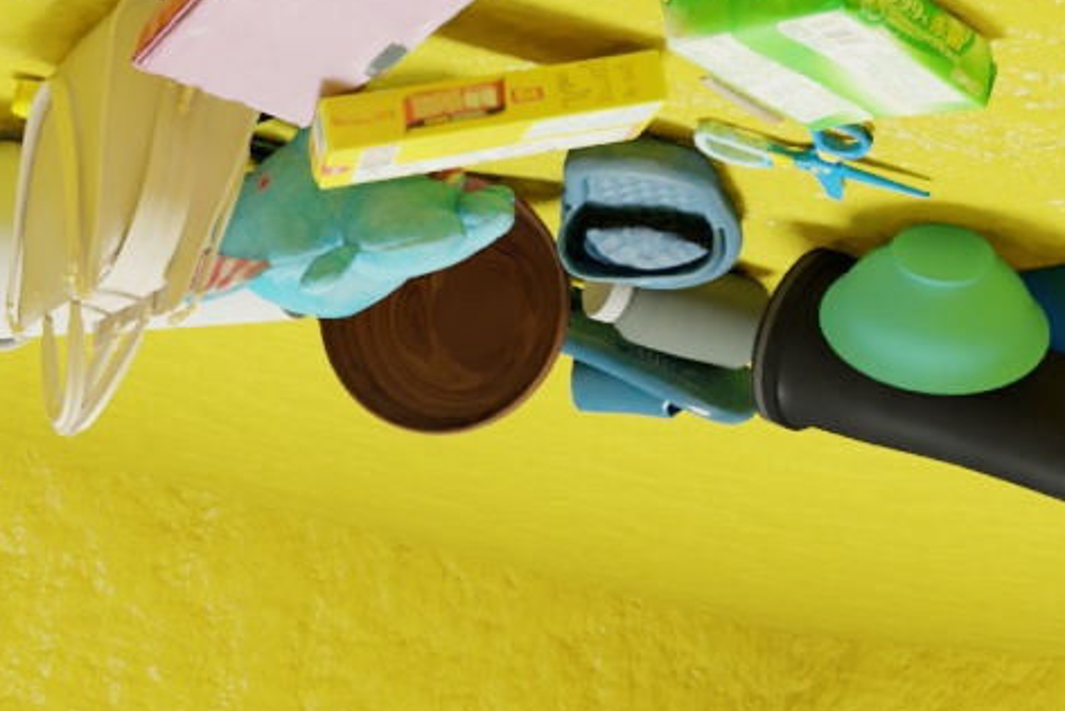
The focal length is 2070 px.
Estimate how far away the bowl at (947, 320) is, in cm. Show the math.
Edge pixels: (817, 316), (1046, 315)
Actual size ≈ 12.0 cm
Size in the image = √((1046 - 817)² + (316 - 315)²) = 229 px
Depth = focal length · actual size / size in the image = 2070 · 12.0 / 229 = 108.5 cm
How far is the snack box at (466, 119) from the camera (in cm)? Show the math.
Edge pixels: (310, 144), (667, 90)
Actual size ≈ 16.0 cm
Size in the image = √((667 - 310)² + (144 - 90)²) = 361 px
Depth = focal length · actual size / size in the image = 2070 · 16.0 / 361 = 91.7 cm
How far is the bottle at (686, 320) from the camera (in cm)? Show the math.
Edge pixels: (581, 291), (758, 327)
Actual size ≈ 10.9 cm
Size in the image = √((758 - 581)² + (327 - 291)²) = 181 px
Depth = focal length · actual size / size in the image = 2070 · 10.9 / 181 = 124.7 cm
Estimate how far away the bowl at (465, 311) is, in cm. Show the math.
Edge pixels: (355, 402), (562, 268)
Actual size ≈ 14.1 cm
Size in the image = √((562 - 355)² + (402 - 268)²) = 247 px
Depth = focal length · actual size / size in the image = 2070 · 14.1 / 247 = 118.2 cm
